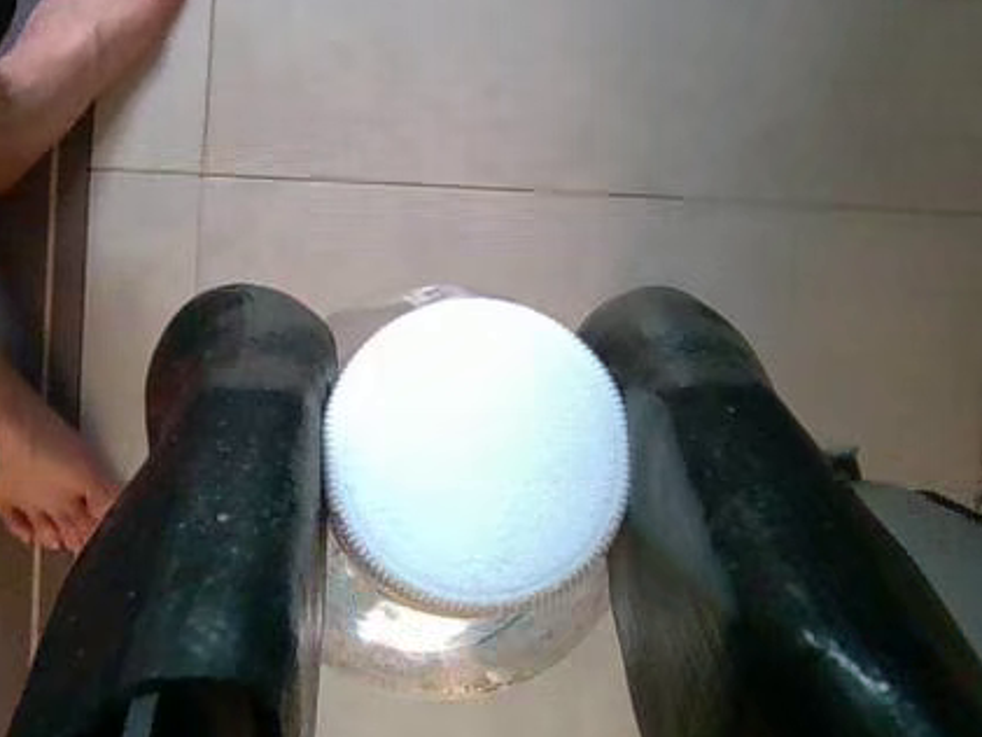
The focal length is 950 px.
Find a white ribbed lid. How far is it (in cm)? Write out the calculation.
Pixel: (474, 432)
Endpoints: (477, 299), (477, 612)
Span in the image = 612 - 299 = 313 px
True span ≈ 2.8 cm
Distance from the camera = focal length × true span / span in the image = 950 × 2.8 / 313 = 8.5 cm
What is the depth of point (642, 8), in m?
0.636
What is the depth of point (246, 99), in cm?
67.4
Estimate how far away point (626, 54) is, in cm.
63.8
